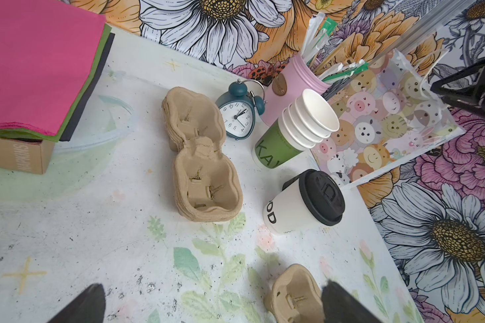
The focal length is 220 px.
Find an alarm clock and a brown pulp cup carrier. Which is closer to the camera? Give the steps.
Alarm clock: at (239, 106), depth ≈ 43.5 cm
Brown pulp cup carrier: at (208, 194), depth ≈ 35.4 cm
Comparison: 35.4 < 43.5
Answer: brown pulp cup carrier
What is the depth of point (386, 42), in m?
0.69
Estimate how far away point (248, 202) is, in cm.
42.3
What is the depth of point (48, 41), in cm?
28.0
